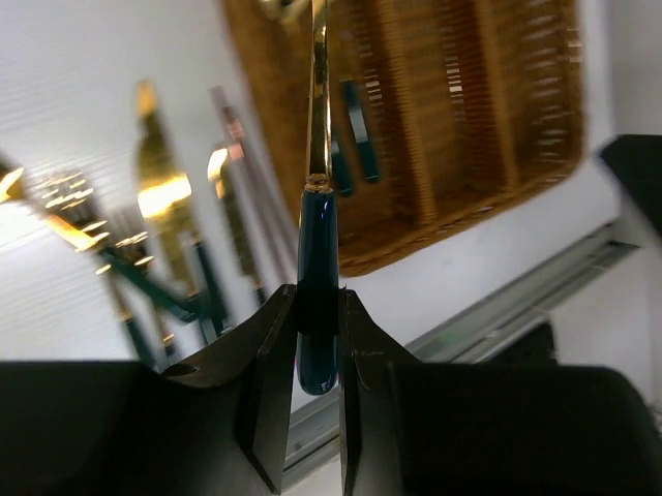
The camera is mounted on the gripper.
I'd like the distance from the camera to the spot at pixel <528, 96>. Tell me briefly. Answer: The spot at pixel <528, 96> appears at a camera distance of 39.7cm.
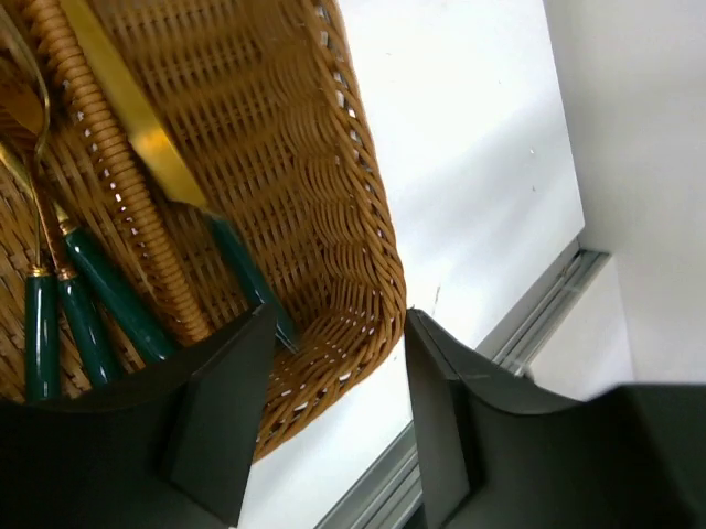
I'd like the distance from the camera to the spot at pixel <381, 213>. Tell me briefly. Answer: The spot at pixel <381, 213> appears at a camera distance of 21.5cm.
